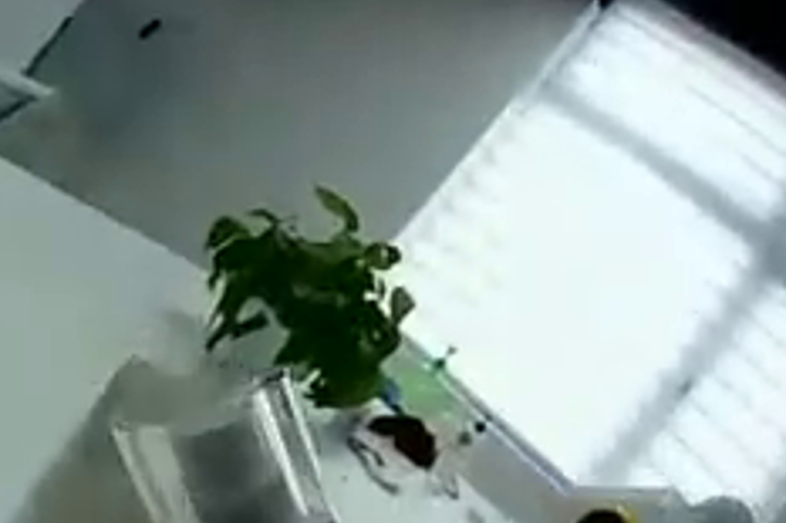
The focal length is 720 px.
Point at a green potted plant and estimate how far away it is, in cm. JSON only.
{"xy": [312, 288], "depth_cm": 109.4}
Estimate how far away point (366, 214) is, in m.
2.855
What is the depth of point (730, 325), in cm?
230.3
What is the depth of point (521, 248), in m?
2.657
